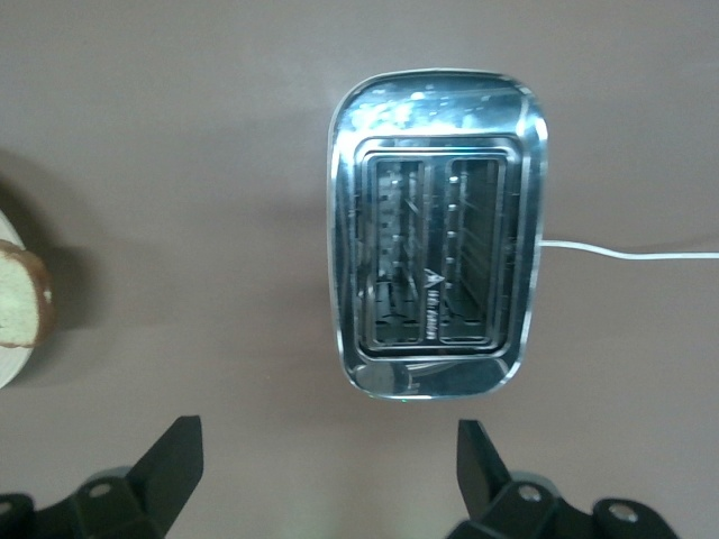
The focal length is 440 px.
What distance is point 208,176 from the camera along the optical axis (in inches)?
19.07

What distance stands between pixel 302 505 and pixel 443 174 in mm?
521

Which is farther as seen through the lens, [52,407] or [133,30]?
[52,407]

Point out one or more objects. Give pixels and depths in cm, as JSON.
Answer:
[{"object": "toaster", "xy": [437, 235], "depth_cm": 31.8}]

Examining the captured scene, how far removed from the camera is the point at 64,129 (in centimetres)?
47.0

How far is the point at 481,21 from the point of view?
441mm

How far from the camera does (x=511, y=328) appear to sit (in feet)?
1.12

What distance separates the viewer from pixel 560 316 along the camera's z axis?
1.739ft

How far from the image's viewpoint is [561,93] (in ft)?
1.51

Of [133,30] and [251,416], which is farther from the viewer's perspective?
[251,416]

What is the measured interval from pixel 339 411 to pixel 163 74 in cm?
44.5

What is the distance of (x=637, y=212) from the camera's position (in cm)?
49.4

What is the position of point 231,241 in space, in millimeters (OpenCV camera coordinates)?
(-151, -34, 505)

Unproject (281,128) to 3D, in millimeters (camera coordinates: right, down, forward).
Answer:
(-88, -155, 470)

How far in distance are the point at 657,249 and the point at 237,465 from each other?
0.60 m

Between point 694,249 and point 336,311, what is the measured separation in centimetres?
44.8

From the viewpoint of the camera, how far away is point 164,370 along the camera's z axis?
0.55m

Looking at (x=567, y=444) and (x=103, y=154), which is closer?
(x=103, y=154)
